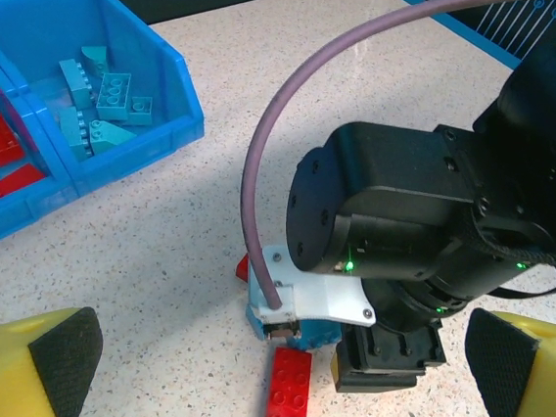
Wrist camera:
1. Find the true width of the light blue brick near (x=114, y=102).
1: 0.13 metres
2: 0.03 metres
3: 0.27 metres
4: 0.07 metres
2: 0.03 metres
